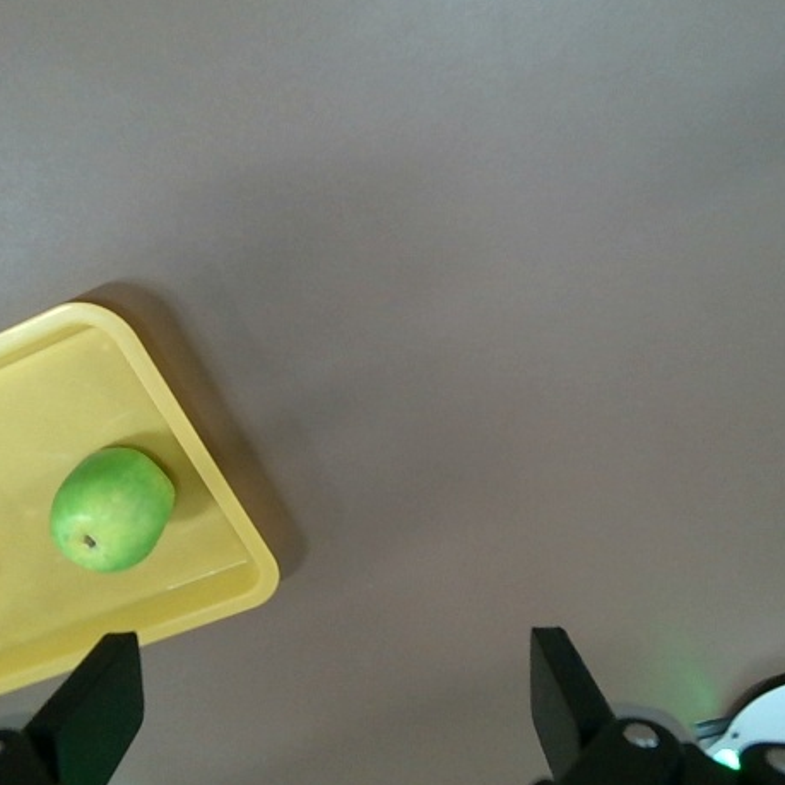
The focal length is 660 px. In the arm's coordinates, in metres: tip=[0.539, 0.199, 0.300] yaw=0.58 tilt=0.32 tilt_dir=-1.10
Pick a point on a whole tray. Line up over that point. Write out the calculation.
Whole tray: at (214, 500)
Where the gripper would land: (374, 298)
Gap right in the picture ≈ -0.123 m
Gap up in the picture ≈ -0.155 m
Picture right, in the arm's axes = (cos(yaw), sin(yaw)) = (cos(0.58), sin(0.58)) = (0.836, 0.548)
Picture up, in the arm's axes = (-sin(yaw), cos(yaw)) = (-0.548, 0.836)
Move = gap right · picture right + gap up · picture up = -0.123 · (0.836, 0.548) + (-0.155) · (-0.548, 0.836) = (-0.018, -0.197) m
Target = tip + move = (0.539, 0.199) + (-0.018, -0.197) = (0.521, 0.002) m
Length of the move = √((-0.018)² + (-0.197)²) = 0.198 m
Lined up already (within 0.02 m)? 0.198 ≥ 0.02, so no
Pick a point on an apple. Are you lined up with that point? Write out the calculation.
Apple: at (112, 507)
Where the gripper would land: (374, 298)
Gap right in the picture ≈ -0.169 m
Gap up in the picture ≈ -0.118 m
Picture right, in the arm's axes = (cos(yaw), sin(yaw)) = (cos(0.58), sin(0.58)) = (0.836, 0.548)
Picture up, in the arm's axes = (-sin(yaw), cos(yaw)) = (-0.548, 0.836)
Move = gap right · picture right + gap up · picture up = -0.169 · (0.836, 0.548) + (-0.118) · (-0.548, 0.836) = (-0.077, -0.191) m
Target = tip + move = (0.539, 0.199) + (-0.077, -0.191) = (0.462, 0.008) m
Length of the move = √((-0.077)² + (-0.191)²) = 0.206 m
Lined up (within 0.02 m)? 0.206 ≥ 0.02, so no
